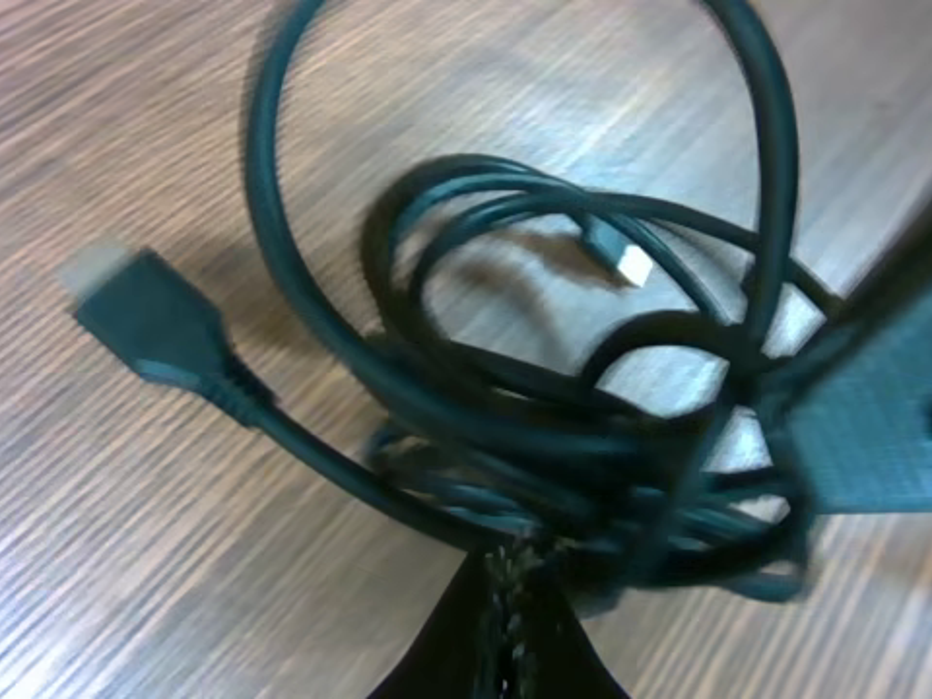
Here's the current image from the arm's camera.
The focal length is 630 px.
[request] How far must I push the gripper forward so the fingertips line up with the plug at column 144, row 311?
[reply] Close to 1.6 inches.
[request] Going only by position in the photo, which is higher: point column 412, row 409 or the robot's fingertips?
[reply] Point column 412, row 409 is higher in the photo.
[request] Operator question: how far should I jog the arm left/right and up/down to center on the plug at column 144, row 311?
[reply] Slide 2.8 inches to the left and 1.0 inches up.
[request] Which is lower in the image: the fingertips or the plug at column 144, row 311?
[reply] In the image, the fingertips appear lower than the plug at column 144, row 311.
